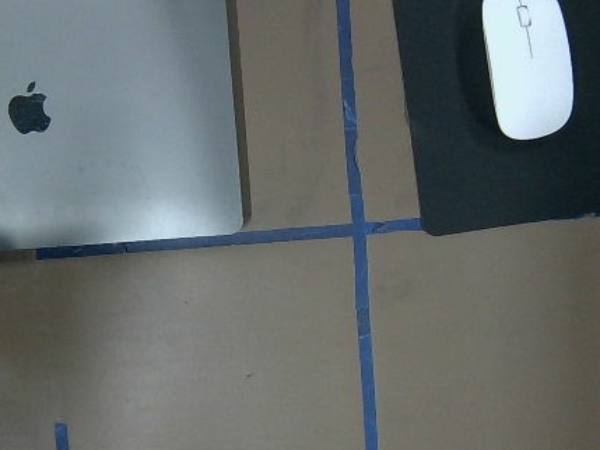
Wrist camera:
Depth of the point at <379, 109> from the viewer in centimeters?

Approximately 49 cm.

The point at <564, 243> to the point at <133, 291>, how far in centimeters?

Straight line: 34 cm.

Say how far the point at <174, 443> is from the point at <376, 204>. Use centimeters.

25 cm or so.

Based on this photo, what's the distance between the point at <513, 320> and the point at <379, 109> in centimeters?

roughly 20 cm

distance from camera to the point at <74, 379> in centimeters?

About 51 cm from the camera.

What distance is the point at <564, 243> from the camera at in centimeters?

I'd estimate 50 cm.

Where along the depth axis is the point at <513, 320>, counting from the camera in centimeters?

The depth is 51 cm.

Guess how far the point at <133, 291> is from the lens. Use centimeters.

Roughly 50 cm from the viewpoint.

